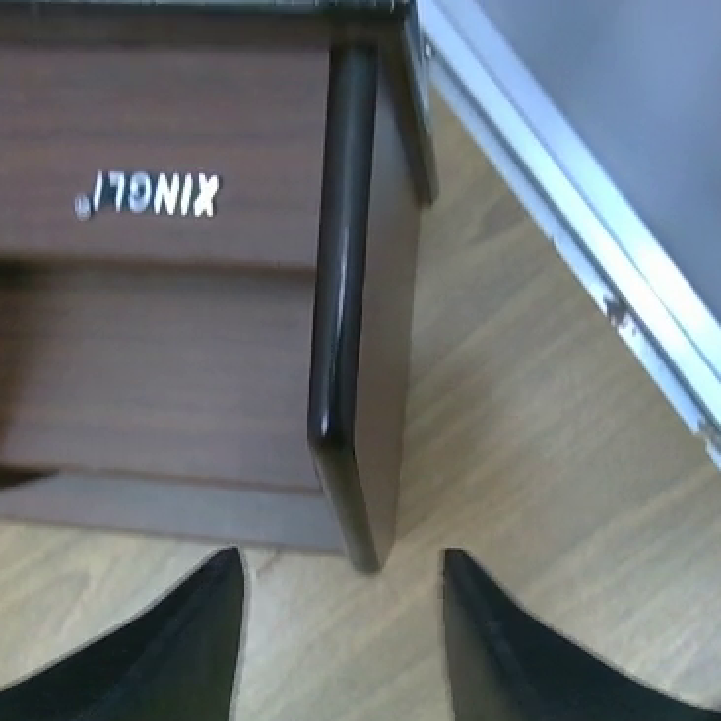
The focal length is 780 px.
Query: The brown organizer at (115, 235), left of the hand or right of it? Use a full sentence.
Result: Measured against the claw, the brown organizer at (115, 235) lies left.
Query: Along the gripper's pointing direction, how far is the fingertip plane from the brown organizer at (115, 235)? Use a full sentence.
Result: Counting only the direction the gripper points, the brown organizer at (115, 235) is ahead of the jaw tips by 50 mm.
